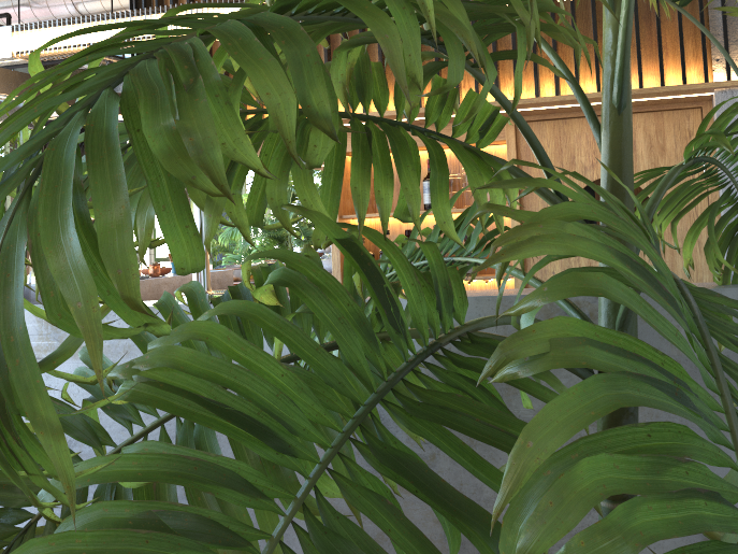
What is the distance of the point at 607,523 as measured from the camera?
0.80 meters

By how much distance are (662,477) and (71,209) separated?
583mm

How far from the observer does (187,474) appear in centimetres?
129

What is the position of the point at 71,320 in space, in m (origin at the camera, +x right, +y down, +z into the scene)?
(-0.27, 0.04, 0.89)

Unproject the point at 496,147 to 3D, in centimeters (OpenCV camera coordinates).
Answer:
(74, -74, 544)

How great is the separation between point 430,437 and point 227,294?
0.73m

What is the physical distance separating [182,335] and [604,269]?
0.60m

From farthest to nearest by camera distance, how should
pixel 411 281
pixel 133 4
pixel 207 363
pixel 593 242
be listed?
pixel 133 4 → pixel 411 281 → pixel 207 363 → pixel 593 242

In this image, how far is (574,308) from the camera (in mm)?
2166

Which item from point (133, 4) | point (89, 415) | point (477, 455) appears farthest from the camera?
point (133, 4)

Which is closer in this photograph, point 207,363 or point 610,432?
point 610,432

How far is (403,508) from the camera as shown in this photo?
337cm

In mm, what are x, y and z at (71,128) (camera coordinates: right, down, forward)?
(-296, -148, 953)

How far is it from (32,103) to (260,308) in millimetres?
502

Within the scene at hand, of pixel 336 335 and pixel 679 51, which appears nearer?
pixel 336 335

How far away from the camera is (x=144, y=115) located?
890mm

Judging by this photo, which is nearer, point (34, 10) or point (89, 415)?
point (89, 415)

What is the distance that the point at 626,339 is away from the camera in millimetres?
1011

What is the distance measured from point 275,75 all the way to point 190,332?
22.3 inches

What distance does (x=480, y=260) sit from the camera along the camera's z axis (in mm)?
2419

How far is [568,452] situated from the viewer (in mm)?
929

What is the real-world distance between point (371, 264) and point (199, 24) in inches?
21.5

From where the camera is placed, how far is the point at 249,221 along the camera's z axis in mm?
1770
